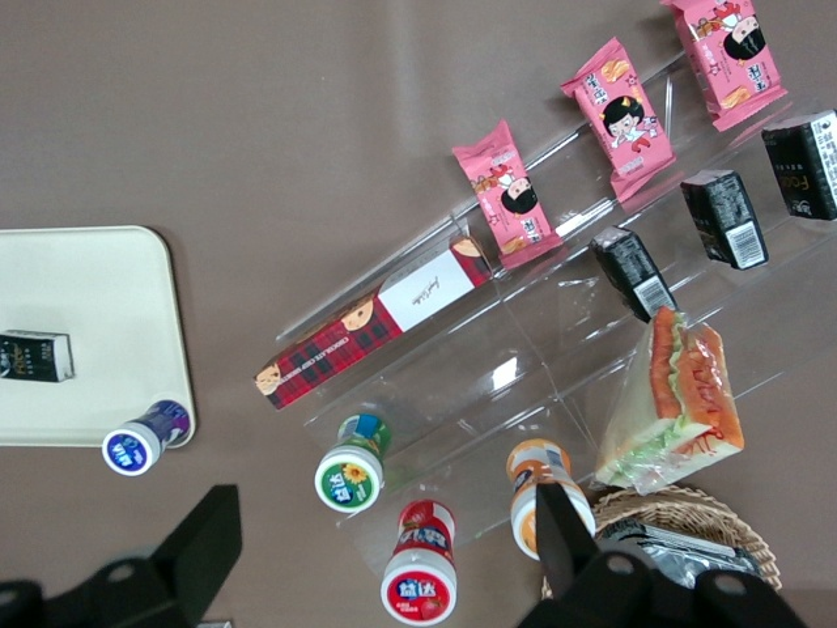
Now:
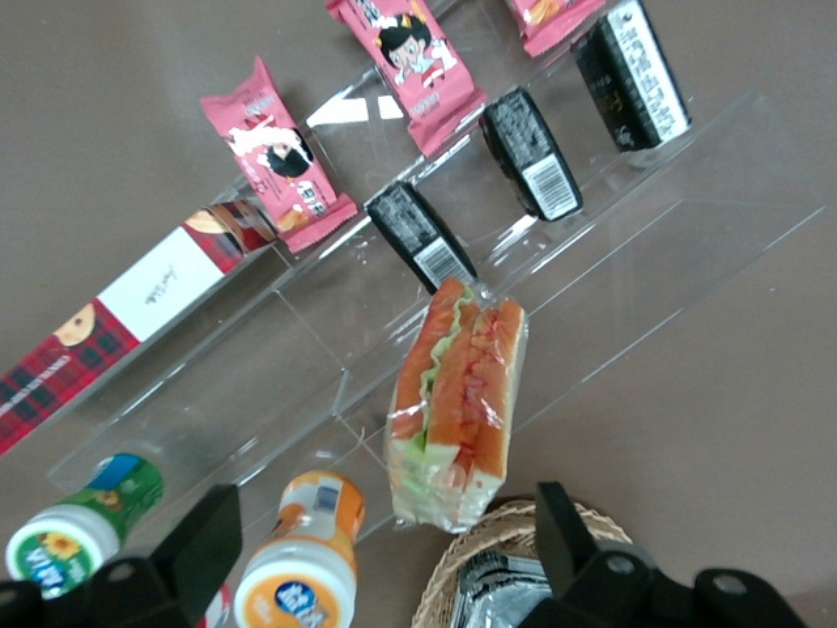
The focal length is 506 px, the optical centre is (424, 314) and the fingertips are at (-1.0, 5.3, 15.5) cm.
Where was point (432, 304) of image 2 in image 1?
[654, 325]
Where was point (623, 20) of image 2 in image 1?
[822, 126]
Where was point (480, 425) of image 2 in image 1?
[720, 413]
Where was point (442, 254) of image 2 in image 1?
[655, 288]
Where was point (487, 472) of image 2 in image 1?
[732, 444]
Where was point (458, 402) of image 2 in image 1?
[698, 397]
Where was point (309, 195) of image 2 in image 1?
[530, 228]
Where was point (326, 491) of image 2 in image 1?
[552, 453]
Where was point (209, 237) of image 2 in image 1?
[469, 259]
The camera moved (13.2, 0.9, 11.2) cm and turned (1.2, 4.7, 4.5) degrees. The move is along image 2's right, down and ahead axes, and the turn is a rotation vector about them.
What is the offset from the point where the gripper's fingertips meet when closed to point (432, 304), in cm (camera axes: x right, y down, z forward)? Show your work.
In image 1: (654, 325)
Lens distortion: small
With the camera's turn undone = (654, 325) rotated by (-1.2, -4.7, -4.5) degrees = (606, 319)
Shift in x = 606 − 432 = 174 px
Pixels from centre = 606 − 424 = 182 px
Depth = (focal length × move right − pixels from centre × move ahead) / shift = (506 × 13.2 − 182 × 11.2) / 174 = (6679.2 − 2038.4) / 174 = 4640.8 / 174 = 26.7 cm
Right of the camera = (x − centre x) × depth / focal length = (432 − 424) × 26.7 / 506 = 0.4 cm
Down from the camera = (y − centre y) × depth / focal length = (304 − 314) × 26.7 / 506 = -0.5 cm
Offset = (right, down, depth) − fingertips = (0.4, -0.5, 26.7) − (-1.0, 5.3, 15.5) = (1.4, -5.8, 11.2) cm
Would the fingertips close on that exact spot? no
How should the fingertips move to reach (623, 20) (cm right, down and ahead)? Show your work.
In image 1: (822, 126)
Lens distortion: small
With the camera's turn undone = (822, 126) rotated by (-1.2, -4.7, -4.5) degrees = (742, 121)
Shift in x = 742 − 623 = 119 px
Pixels from centre = 742 − 424 = 318 px
Depth = (focal length × move right − pixels from centre × move ahead) / shift = (506 × 13.2 − 318 × 11.2) / 119 = (6679.2 − 3561.6) / 119 = 3117.6 / 119 = 26.2 cm
Right of the camera ≈ 10.4 cm
Down from the camera ≈ -15.5 cm
Offset = (right, down, depth) − fingertips = (10.4, -15.5, 26.2) − (-1.0, 5.3, 15.5) = (11.4, -20.8, 10.7) cm
Would the fingertips close on that exact spot? no
